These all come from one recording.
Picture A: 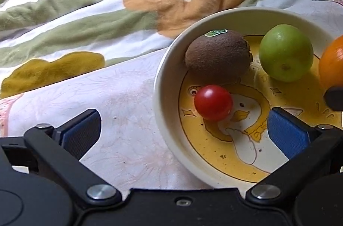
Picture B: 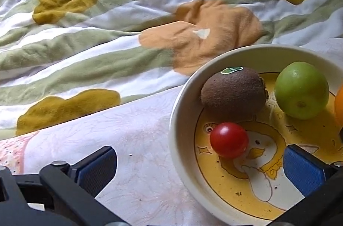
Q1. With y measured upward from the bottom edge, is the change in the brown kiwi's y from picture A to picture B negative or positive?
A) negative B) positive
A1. A

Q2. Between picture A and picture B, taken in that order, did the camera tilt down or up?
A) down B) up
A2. B

